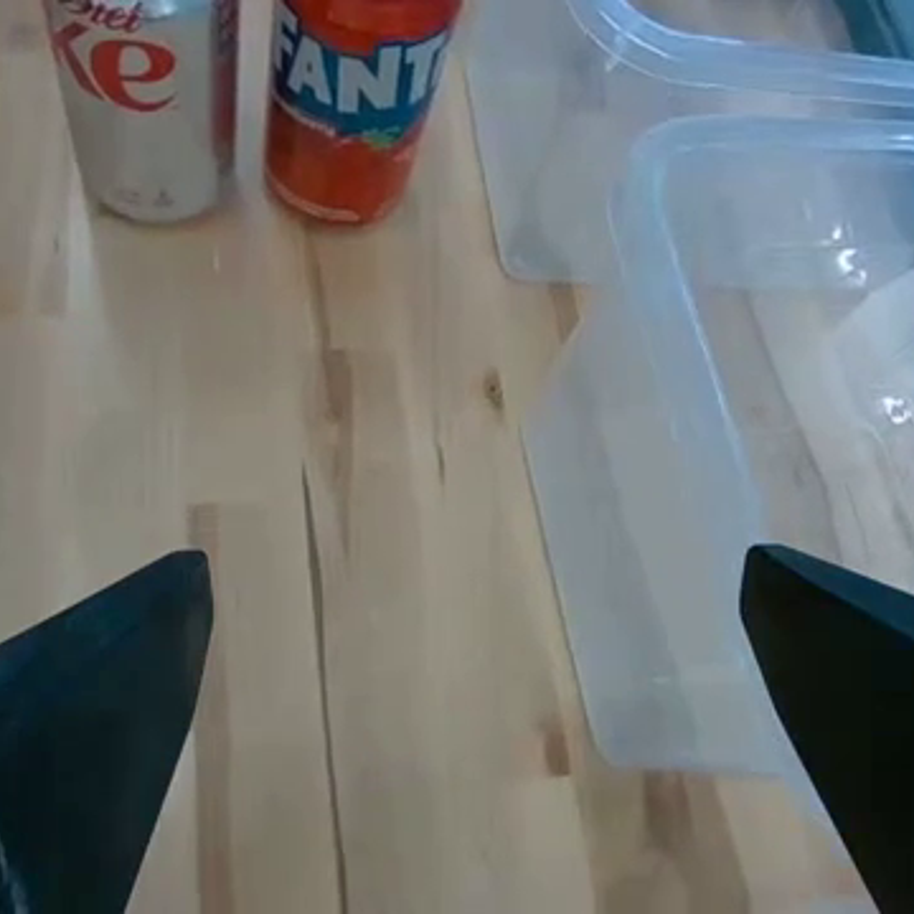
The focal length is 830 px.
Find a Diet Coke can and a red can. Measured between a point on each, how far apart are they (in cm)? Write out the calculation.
Diet Coke can: at (145, 52), depth ≈ 26.5 cm
Red can: at (359, 49), depth ≈ 27.4 cm
Offset in the image plane ≈ 6.8 cm
Depth offset = 27.4 − 26.5 = 0.9 cm
Straight-line distance = √(offset in the image plane² + depth offset²) = √(6.8² + 0.9²) = 6.9 cm
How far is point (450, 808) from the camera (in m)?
0.286
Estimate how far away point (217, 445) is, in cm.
31.8
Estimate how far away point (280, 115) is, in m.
0.318
